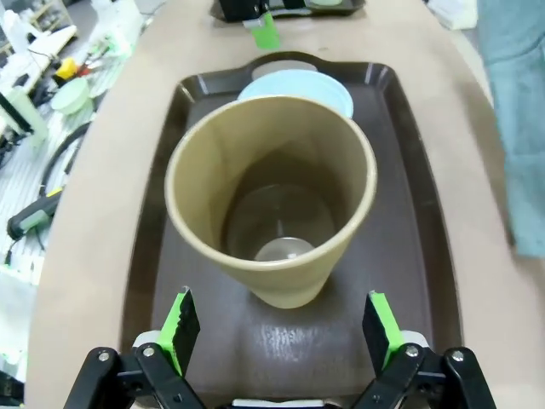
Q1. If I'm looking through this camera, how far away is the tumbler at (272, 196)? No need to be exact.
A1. 21 centimetres

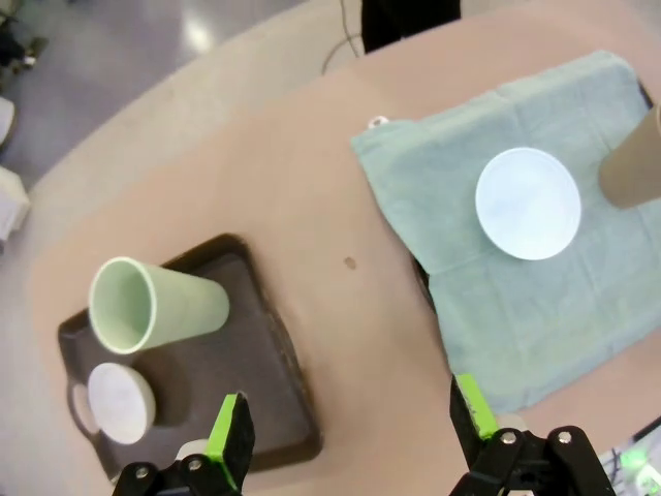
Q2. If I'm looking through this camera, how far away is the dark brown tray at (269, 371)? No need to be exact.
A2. 42 centimetres

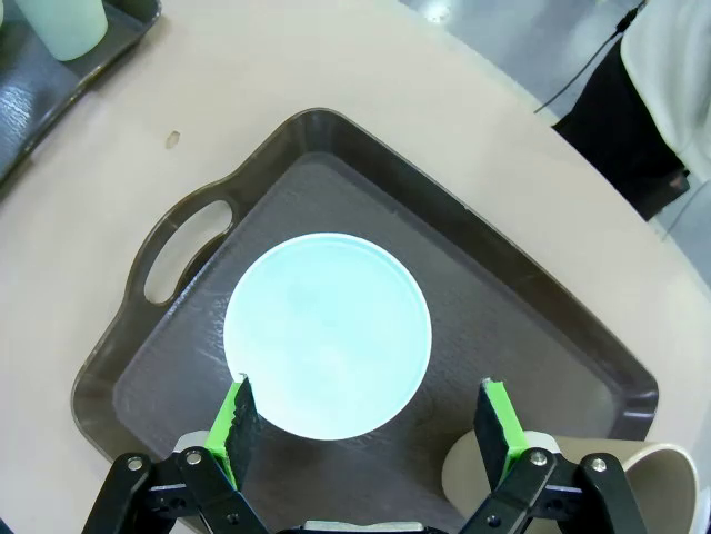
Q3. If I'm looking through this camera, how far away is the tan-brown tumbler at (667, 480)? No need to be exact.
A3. 13 centimetres

